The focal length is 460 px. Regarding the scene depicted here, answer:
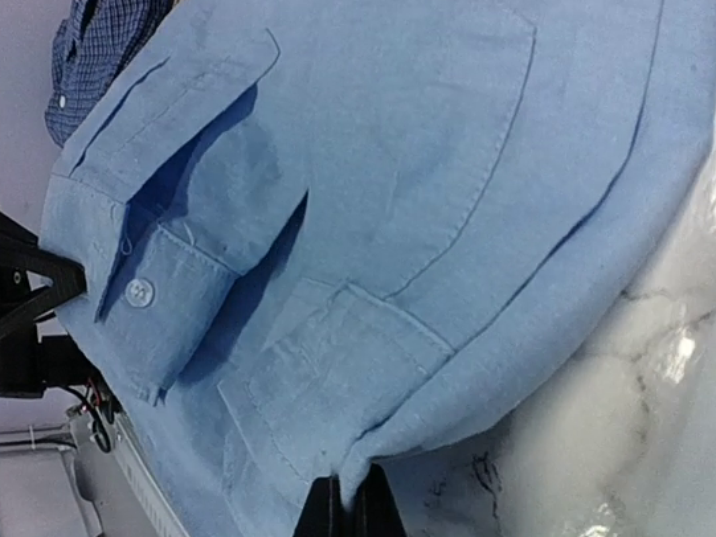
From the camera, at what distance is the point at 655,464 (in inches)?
3.69

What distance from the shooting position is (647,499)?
0.307ft

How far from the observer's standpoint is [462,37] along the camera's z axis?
132 millimetres

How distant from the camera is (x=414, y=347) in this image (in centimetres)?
12.9

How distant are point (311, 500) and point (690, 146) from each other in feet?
0.378

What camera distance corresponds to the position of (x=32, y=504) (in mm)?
509

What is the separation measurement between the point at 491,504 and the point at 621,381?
0.057m

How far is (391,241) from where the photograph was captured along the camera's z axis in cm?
14.8

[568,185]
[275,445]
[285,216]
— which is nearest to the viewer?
[568,185]

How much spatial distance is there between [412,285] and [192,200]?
11.5cm

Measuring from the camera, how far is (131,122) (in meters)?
0.200

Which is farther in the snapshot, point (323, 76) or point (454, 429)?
point (323, 76)

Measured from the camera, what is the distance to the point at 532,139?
0.378 feet

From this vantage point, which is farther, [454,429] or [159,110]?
[159,110]

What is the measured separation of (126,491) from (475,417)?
0.453 metres

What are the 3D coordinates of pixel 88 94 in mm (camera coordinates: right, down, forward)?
(-248, -162, 350)

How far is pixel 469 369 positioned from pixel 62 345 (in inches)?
19.17

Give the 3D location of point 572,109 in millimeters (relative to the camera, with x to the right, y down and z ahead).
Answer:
(57, -42, 107)

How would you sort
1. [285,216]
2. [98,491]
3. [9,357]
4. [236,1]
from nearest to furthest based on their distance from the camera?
[285,216] → [236,1] → [9,357] → [98,491]

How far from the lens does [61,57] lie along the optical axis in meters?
0.441

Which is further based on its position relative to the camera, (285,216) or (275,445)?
(285,216)

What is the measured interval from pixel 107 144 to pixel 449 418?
0.195 m

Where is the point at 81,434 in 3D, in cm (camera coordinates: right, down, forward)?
(-41.6, 25.5, 57.3)
